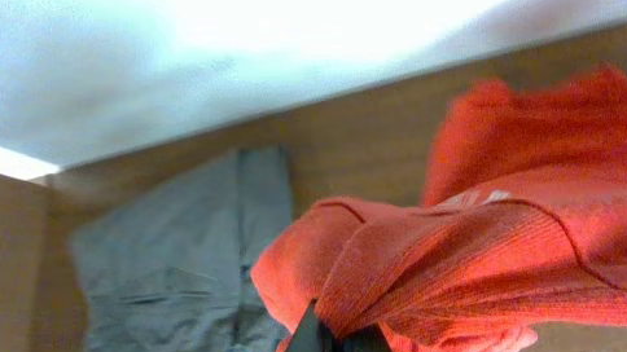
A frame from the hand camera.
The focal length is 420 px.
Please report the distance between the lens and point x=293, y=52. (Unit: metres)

Approximately 0.462 metres.

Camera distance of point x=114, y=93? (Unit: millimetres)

It's about 508 millimetres away.

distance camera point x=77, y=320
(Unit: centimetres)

Around 60.0 centimetres.

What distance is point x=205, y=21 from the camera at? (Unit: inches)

The camera is 15.9 inches from point x=205, y=21.

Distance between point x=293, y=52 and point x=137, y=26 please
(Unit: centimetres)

Best guess: 15.4 centimetres.

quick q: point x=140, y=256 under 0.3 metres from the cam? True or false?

false

